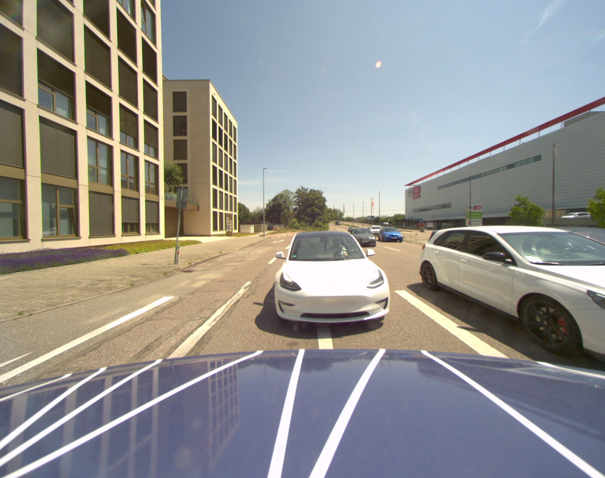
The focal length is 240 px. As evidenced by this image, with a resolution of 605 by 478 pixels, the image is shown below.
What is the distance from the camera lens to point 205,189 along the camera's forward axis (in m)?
34.8

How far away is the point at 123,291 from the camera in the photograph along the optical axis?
7.04 metres

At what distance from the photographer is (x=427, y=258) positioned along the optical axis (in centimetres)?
547

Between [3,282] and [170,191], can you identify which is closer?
[3,282]

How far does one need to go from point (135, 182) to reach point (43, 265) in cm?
1282

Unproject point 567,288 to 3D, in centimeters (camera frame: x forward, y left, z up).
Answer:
(269, -296, -55)

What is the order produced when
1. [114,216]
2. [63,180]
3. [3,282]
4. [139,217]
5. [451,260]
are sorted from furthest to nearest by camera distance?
1. [139,217]
2. [114,216]
3. [63,180]
4. [3,282]
5. [451,260]

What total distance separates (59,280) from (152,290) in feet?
12.5

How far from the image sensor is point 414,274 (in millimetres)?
7821

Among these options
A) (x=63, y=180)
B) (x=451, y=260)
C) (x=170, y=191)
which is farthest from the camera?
(x=170, y=191)

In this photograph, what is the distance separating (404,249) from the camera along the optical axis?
16.3 meters

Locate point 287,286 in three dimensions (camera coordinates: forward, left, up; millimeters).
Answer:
(3743, 238, -738)

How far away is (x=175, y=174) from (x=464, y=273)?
3495 centimetres

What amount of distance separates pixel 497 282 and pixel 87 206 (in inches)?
806

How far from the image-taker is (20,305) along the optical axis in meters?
5.66

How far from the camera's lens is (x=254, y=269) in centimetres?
1006

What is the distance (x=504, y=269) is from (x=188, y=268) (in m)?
10.6

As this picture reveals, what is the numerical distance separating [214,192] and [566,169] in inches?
3386

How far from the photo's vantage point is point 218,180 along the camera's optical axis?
123ft

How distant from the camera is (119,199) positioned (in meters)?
17.7

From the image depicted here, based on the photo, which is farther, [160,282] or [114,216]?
[114,216]

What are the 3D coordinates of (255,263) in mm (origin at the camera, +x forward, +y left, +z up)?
(11491, 2258, -1161)

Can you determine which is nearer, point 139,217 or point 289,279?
point 289,279
